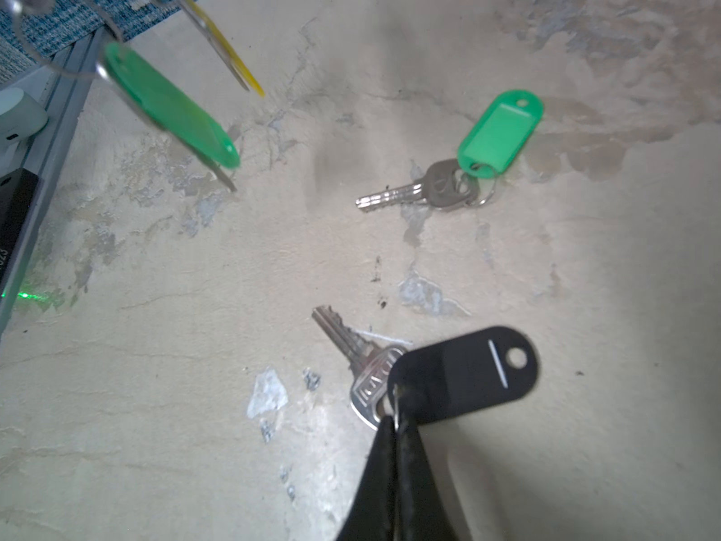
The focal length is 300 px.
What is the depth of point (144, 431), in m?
0.127
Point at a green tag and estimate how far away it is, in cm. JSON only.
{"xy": [495, 139], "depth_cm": 12.7}
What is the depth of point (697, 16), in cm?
12.9
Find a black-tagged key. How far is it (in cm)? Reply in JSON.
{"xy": [477, 370], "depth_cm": 9.9}
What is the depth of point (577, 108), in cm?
12.8
